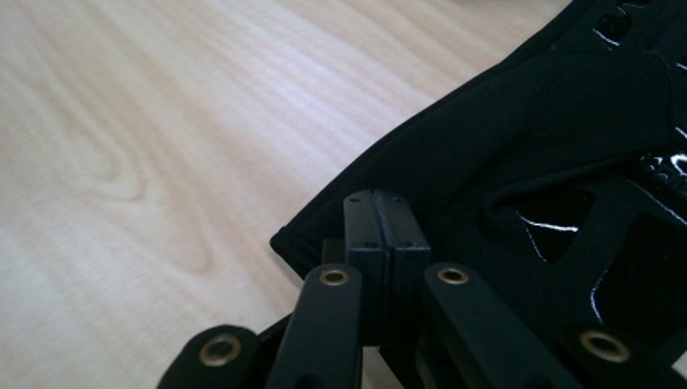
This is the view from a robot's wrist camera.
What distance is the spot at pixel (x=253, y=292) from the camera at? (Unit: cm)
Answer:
11.0 cm
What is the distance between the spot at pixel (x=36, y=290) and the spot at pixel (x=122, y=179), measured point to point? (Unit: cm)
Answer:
4.2 cm
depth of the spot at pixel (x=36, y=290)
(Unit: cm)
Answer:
10.9 cm
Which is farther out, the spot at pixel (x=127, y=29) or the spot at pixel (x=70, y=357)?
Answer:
The spot at pixel (x=127, y=29)
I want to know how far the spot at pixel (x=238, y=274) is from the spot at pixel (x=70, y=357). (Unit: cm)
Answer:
5.3 cm
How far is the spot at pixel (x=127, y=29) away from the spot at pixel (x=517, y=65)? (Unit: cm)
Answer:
16.0 cm
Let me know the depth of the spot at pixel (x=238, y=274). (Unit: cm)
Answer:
11.2 cm
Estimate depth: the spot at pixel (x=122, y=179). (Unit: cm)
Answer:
12.4 cm
